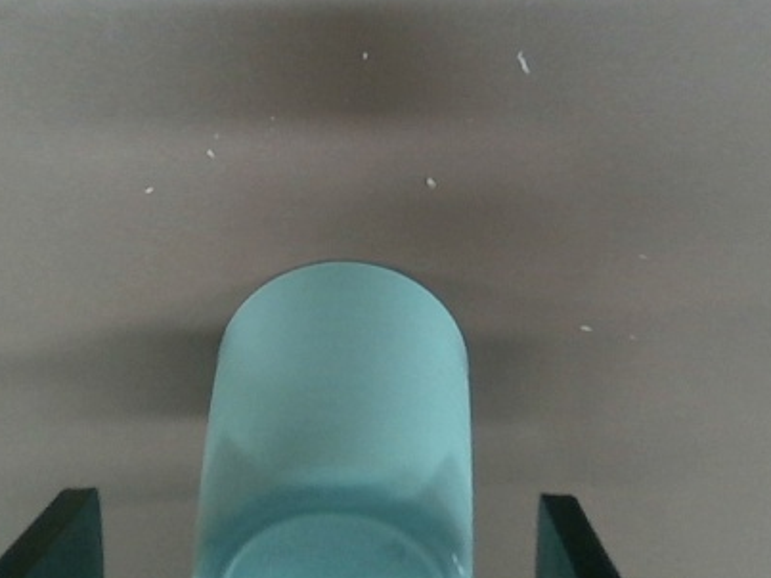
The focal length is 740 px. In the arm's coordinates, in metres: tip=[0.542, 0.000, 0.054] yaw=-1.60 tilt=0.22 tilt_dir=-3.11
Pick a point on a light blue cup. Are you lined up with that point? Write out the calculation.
Light blue cup: at (335, 531)
Where the gripper would land: (327, 511)
Error right in the image ≈ 0.004 m
Error up in the image ≈ 0.015 m (measured in the arm's xy plane; from this camera angle, the point appears below the landing spot)
Image right, in the arm's axes = (cos(yaw), sin(yaw)) = (cos(-1.60), sin(-1.60)) = (-0.029, -1.000)
Image up, in the arm's axes = (-sin(yaw), cos(yaw)) = (1.000, -0.029)
Move = error right × image right + error up × image up = 0.004 × (-0.029, -1.000) + 0.015 × (1.000, -0.029) = (0.015, -0.004) m
Target = tip + move = (0.542, 0.000) + (0.015, -0.004) = (0.557, -0.004) m
Distance to move = √(0.015² + (-0.004)²) = 0.016 m
Lined up (within 0.02 m)? 0.016 < 0.02, so yes
